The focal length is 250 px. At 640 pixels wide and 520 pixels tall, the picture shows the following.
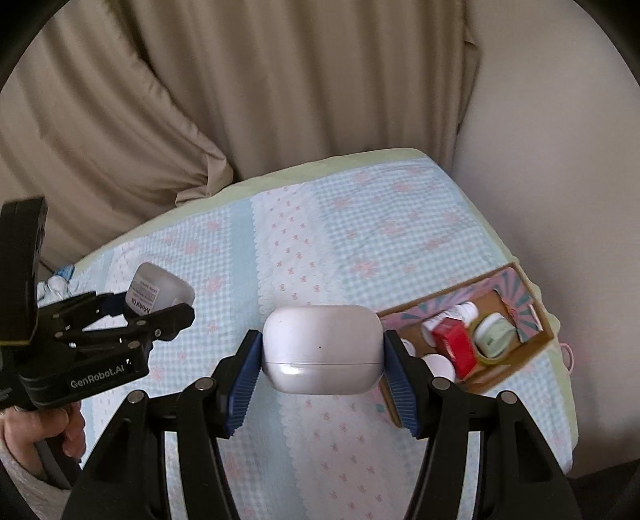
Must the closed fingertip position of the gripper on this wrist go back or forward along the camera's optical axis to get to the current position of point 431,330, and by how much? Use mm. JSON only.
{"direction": "forward", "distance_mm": 239}

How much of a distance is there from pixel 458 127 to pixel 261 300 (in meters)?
0.896

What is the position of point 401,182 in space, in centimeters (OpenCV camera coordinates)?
(22.6, -24.8, 62.9)

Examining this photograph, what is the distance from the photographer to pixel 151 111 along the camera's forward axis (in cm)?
45.5

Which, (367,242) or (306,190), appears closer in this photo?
(367,242)

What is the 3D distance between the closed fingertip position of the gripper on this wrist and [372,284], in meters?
0.371

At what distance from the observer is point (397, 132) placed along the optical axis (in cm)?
76.8

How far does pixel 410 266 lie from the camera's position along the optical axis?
491 millimetres

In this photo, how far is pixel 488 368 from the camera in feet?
1.090

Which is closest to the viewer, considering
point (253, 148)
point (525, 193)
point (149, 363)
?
point (149, 363)

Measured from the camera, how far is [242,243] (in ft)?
1.959

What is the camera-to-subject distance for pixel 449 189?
23.29 inches

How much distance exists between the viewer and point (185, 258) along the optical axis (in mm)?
602

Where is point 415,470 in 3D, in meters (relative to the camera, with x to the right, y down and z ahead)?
(0.153, 0.323, 0.277)

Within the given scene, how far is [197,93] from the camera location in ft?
1.647

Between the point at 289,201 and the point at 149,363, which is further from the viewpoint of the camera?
the point at 289,201

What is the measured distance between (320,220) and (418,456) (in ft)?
1.803

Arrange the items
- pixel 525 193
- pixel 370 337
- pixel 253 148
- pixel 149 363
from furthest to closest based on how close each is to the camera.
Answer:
1. pixel 253 148
2. pixel 525 193
3. pixel 149 363
4. pixel 370 337

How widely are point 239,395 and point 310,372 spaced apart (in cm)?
3.4

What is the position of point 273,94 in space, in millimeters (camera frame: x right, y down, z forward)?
(-139, -522, 580)

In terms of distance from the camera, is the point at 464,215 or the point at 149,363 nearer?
the point at 149,363

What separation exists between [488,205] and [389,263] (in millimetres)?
530

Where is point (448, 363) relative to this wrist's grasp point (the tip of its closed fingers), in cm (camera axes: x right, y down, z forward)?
(19.9, 10.9, 20.1)

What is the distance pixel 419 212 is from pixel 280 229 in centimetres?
35.0

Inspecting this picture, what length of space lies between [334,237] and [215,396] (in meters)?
0.514

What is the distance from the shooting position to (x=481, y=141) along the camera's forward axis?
612 millimetres

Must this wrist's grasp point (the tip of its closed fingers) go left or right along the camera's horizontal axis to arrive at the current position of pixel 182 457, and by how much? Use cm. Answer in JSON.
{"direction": "left", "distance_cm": 3.5}
